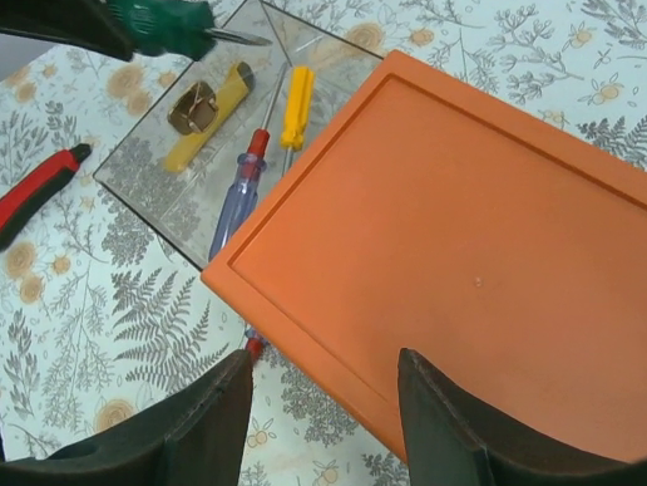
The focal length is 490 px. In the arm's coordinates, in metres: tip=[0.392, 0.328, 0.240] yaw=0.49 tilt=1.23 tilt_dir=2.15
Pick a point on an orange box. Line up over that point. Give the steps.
Orange box: at (444, 226)
Spot straight below the gripper: (368, 395)
Error right in the image ≈ 0.038 m
Error up in the image ≈ 0.076 m
Image right, in the arm's axes = (cos(yaw), sin(yaw)) = (cos(0.49), sin(0.49)) = (0.882, 0.471)
Image up, in the arm's axes = (-sin(yaw), cos(yaw)) = (-0.471, 0.882)
Move = error right * image right + error up * image up = 0.038 * (0.882, 0.471) + 0.076 * (-0.471, 0.882) = (-0.002, 0.085) m
Goal = tip + move = (0.392, 0.328) + (-0.002, 0.085) = (0.390, 0.413) m
Length of the move = sqrt((-0.002)^2 + 0.085^2) = 0.085 m
Lined up before moving (within 0.02 m)? 0.085 >= 0.02, so no
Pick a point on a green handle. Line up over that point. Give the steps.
Green handle: at (162, 23)
Spot straight below the gripper: (368, 395)
Error right in the image ≈ -0.091 m
Error up in the image ≈ 0.184 m
Image right, in the arm's axes = (cos(yaw), sin(yaw)) = (cos(0.49), sin(0.49)) = (0.882, 0.471)
Image up, in the arm's axes = (-sin(yaw), cos(yaw)) = (-0.471, 0.882)
Move = error right * image right + error up * image up = -0.091 * (0.882, 0.471) + 0.184 * (-0.471, 0.882) = (-0.167, 0.119) m
Goal = tip + move = (0.392, 0.328) + (-0.167, 0.119) = (0.225, 0.447) m
Length of the move = sqrt((-0.167)^2 + 0.119^2) = 0.205 m
Lined up before moving (within 0.02 m)? 0.205 >= 0.02, so no
